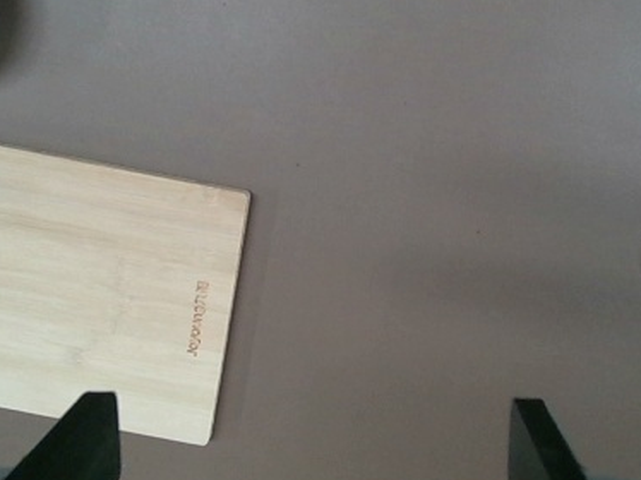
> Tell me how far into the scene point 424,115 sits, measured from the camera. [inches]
21.9in
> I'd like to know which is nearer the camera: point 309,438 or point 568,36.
Point 568,36
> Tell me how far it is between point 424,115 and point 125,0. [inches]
10.6in
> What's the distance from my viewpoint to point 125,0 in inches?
21.6in
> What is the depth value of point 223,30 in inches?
21.6in
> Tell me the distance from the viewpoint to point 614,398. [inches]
23.8in
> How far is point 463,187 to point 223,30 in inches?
9.6in
